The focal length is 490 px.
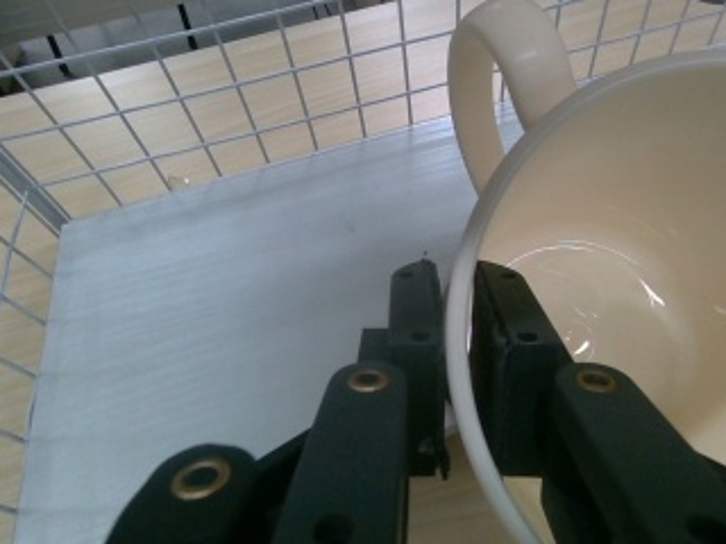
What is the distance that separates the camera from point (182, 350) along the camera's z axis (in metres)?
0.20

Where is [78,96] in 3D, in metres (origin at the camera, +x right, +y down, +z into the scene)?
(-0.188, -0.116, 0.342)

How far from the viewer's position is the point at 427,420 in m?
0.08

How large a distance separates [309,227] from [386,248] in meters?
0.04

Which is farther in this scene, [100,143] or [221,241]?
[100,143]

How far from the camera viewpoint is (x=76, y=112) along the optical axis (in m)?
0.33

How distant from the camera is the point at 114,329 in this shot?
20.7 centimetres

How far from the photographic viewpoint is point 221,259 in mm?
220

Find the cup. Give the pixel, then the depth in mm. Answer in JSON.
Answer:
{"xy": [654, 307], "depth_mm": 155}

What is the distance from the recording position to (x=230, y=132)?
0.29 metres

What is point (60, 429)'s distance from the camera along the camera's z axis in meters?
0.19

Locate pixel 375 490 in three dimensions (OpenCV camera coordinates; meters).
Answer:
(0.001, 0.023, 0.053)

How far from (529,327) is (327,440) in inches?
1.49

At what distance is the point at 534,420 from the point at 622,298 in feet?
0.33

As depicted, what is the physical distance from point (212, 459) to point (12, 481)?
0.548ft

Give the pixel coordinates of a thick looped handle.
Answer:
[513,80]

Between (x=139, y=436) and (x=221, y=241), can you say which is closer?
(x=139, y=436)

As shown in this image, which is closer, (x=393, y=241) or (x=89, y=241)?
(x=393, y=241)

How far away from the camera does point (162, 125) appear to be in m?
0.30
